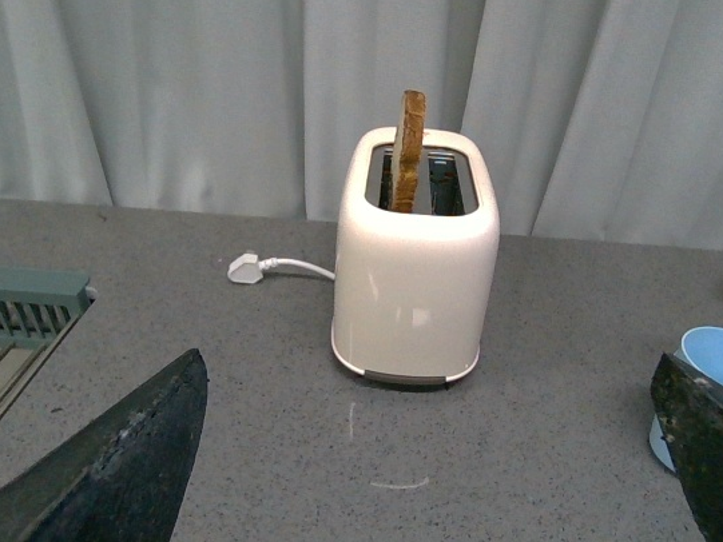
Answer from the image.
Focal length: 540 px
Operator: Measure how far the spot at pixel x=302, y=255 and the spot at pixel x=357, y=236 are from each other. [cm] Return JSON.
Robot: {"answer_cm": 26}
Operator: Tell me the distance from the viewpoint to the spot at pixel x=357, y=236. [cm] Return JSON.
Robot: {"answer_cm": 40}
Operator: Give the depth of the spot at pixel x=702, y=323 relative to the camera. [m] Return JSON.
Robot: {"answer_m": 0.57}
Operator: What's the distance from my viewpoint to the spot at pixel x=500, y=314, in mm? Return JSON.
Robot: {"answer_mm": 574}
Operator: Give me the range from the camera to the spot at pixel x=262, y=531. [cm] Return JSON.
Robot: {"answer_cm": 37}
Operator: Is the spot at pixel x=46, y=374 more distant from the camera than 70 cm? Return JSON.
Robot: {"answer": false}
